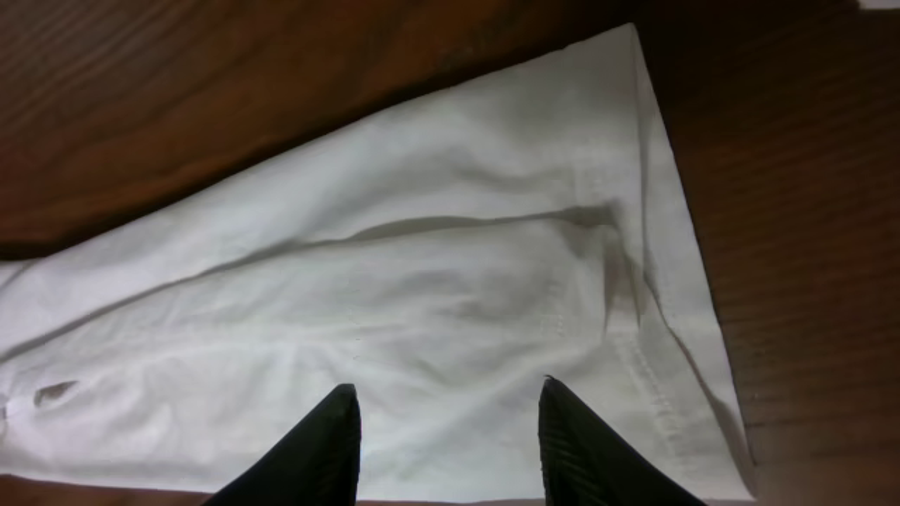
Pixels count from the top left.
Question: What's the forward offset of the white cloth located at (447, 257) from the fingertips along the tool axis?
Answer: 95 millimetres.

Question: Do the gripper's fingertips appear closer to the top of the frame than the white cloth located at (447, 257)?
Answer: No.

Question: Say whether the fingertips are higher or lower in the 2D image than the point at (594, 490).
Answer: Higher.

